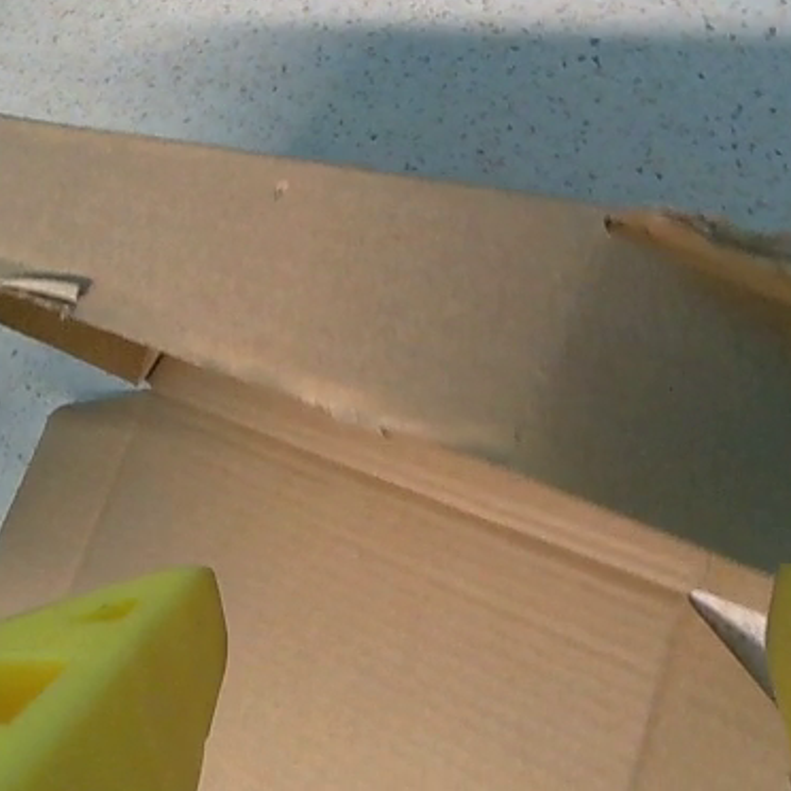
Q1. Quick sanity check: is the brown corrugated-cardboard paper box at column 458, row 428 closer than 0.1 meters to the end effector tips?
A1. Yes

